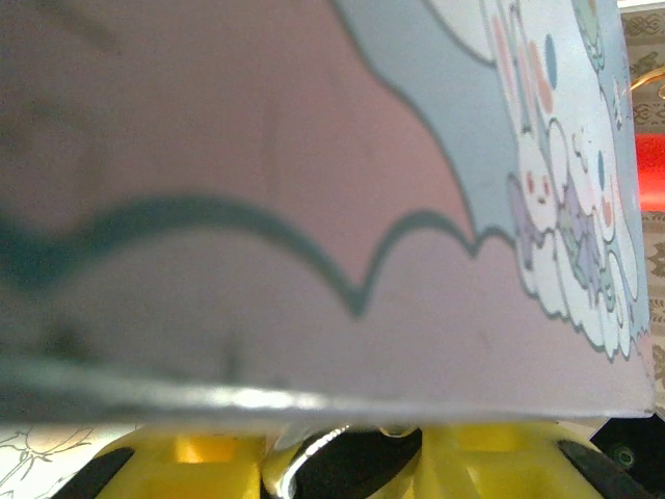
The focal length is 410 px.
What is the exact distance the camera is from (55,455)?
98mm

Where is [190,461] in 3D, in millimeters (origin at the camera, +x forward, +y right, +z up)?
(61, -22, -32)

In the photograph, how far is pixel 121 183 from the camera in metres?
0.02

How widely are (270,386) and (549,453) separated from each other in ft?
0.17

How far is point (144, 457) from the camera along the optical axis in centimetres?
6.0

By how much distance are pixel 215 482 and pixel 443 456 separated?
0.03 metres

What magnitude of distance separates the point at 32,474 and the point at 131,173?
107 mm

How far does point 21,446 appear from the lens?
0.09 metres

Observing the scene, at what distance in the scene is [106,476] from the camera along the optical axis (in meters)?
0.06

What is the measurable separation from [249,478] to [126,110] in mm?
54

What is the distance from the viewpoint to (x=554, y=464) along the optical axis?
5.7cm

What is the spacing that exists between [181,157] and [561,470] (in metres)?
0.06

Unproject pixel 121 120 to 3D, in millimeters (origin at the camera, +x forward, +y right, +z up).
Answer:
(24, -13, 8)

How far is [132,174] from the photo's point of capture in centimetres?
2.4

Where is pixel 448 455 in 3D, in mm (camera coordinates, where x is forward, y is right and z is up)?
(60, 17, -31)

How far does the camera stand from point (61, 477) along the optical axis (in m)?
0.10

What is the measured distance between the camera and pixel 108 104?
0.078 feet
